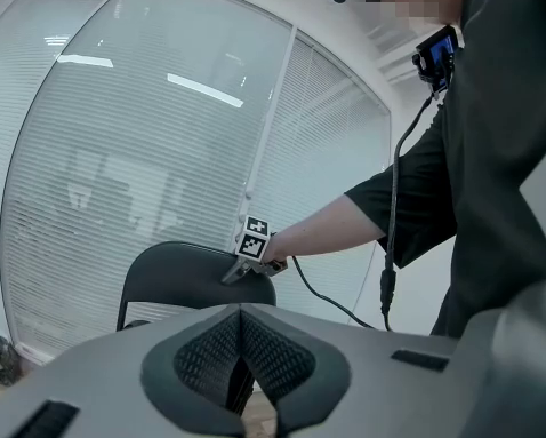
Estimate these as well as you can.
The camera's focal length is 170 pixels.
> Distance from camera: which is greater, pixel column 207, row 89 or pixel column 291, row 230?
Pixel column 207, row 89.
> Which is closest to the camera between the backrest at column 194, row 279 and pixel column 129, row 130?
The backrest at column 194, row 279.
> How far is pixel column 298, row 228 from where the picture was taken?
39.3 centimeters.
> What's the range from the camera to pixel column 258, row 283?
46.6 centimeters.
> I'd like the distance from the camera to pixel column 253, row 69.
71.7 centimeters.
